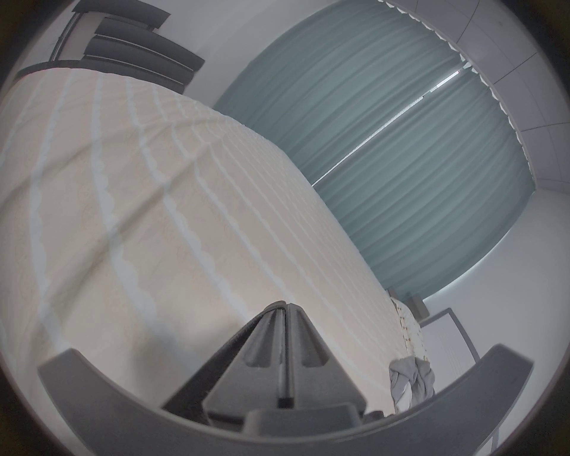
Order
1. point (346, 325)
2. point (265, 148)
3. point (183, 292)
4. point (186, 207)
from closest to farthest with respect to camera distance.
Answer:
point (183, 292) → point (186, 207) → point (346, 325) → point (265, 148)

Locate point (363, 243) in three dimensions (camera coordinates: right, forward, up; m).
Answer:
(0.737, 1.341, -0.144)

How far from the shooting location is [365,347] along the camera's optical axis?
296mm

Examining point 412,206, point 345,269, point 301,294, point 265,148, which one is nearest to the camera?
point 301,294

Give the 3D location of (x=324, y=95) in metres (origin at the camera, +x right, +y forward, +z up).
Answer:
(0.370, 1.138, 1.242)

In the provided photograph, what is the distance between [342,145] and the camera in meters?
1.211

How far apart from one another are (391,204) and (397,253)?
47.5cm

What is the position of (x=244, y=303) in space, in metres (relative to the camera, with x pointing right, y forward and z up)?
(-0.045, 0.160, -0.085)

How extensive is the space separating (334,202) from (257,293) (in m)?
1.313

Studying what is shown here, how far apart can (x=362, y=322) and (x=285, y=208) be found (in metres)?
0.396

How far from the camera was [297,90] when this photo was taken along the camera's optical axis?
47.39 inches

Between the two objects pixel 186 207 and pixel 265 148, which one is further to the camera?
pixel 265 148

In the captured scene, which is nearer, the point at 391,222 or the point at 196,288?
the point at 196,288

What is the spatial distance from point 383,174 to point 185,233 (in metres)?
1.456

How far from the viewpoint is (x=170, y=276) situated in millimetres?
116

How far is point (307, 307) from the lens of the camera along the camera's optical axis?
9.29 inches

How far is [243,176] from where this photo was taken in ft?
1.119

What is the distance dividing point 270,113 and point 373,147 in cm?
106.9

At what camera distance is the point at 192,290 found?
0.125m

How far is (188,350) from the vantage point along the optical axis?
0.091 m

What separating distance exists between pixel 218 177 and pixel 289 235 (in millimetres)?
190

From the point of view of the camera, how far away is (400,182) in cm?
110.3

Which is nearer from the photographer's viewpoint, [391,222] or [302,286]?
[302,286]
